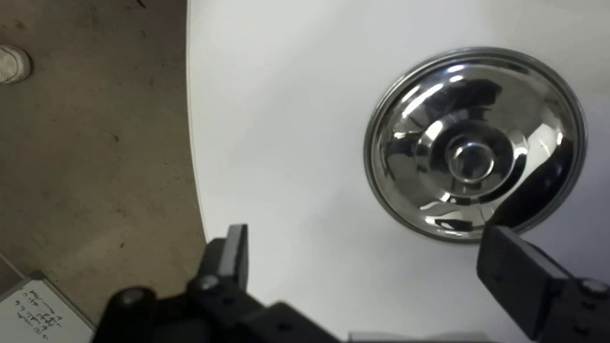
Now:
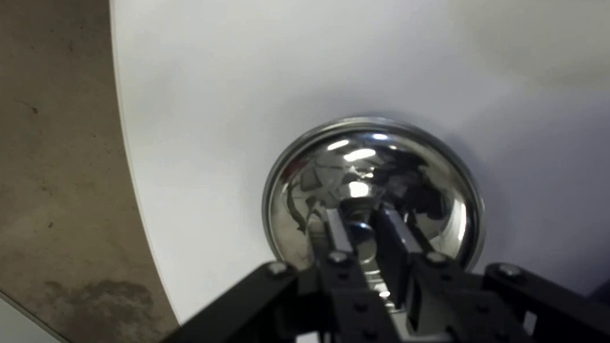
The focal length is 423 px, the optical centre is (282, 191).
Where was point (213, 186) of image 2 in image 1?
[267, 189]
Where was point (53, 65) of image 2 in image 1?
[135, 98]
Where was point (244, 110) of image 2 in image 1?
[297, 118]
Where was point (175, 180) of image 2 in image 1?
[233, 182]
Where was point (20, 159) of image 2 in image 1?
[100, 183]
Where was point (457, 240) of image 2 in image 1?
hidden
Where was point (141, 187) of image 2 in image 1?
[203, 188]
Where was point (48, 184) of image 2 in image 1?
[123, 207]
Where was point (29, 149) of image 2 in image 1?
[109, 173]
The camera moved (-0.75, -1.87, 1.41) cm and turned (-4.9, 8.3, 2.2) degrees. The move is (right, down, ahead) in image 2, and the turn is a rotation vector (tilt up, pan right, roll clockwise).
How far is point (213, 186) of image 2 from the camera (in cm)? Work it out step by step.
In image 1: (267, 189)
Lens distortion: small
Corrected for the turn = (267, 189) rotated by (4.9, -8.3, -2.2) degrees = (204, 154)
Shift in y = 154 - 186 = -32 px
Pixels from centre = 154 - 191 = -37 px
Depth = (focal length × move down - pixels from centre × move ahead) / shift = (423 × (-1.87) - (-37) × 1.41) / (-32) = (-791.01 - (-52.17)) / (-32) = -738.84 / (-32) = 23.1 cm
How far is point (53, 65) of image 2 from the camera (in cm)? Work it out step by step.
In image 1: (135, 98)
Lens distortion: small
Corrected for the turn = (135, 98) rotated by (4.9, -8.3, -2.2) degrees = (53, 59)
Shift in y = 59 - 65 = -6 px, too small to triangulate
Depth by eye ≈ 101.6 cm
